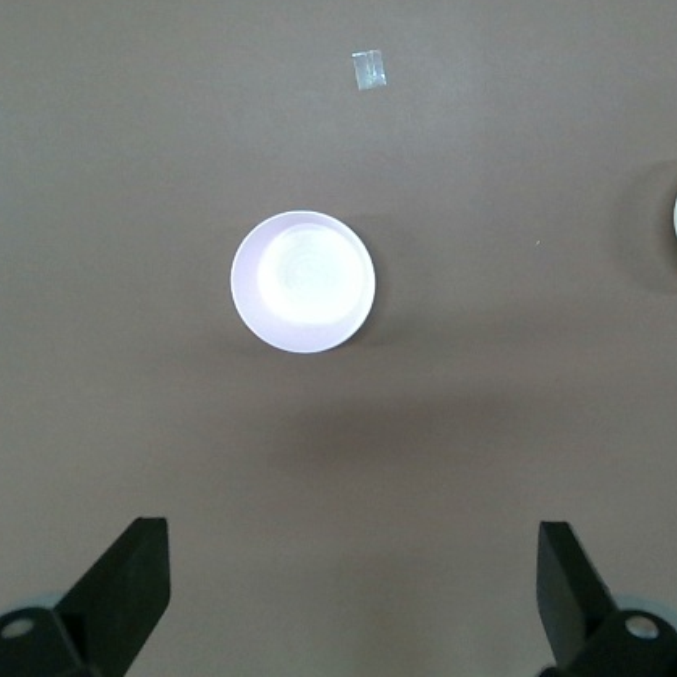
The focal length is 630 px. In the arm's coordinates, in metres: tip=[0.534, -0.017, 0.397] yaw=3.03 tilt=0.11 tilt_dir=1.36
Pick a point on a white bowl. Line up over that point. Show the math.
White bowl: at (302, 280)
Spot straight below the gripper: (389, 277)
Error right in the picture ≈ -0.077 m
Error up in the picture ≈ -0.001 m
Picture right, in the arm's axes = (cos(yaw), sin(yaw)) = (cos(3.03), sin(3.03)) = (-0.994, 0.111)
Picture up, in the arm's axes = (-sin(yaw), cos(yaw)) = (-0.111, -0.994)
Move = error right × picture right + error up × picture up = -0.077 × (-0.994, 0.111) + (-0.001) × (-0.111, -0.994) = (0.077, -0.008) m
New position = tip + move = (0.534, -0.017) + (0.077, -0.008) = (0.611, -0.025) m
Distance to move = √(0.077² + (-0.008)²) = 0.077 m
Already lined up (within 0.02 m)? 0.077 ≥ 0.02, so no
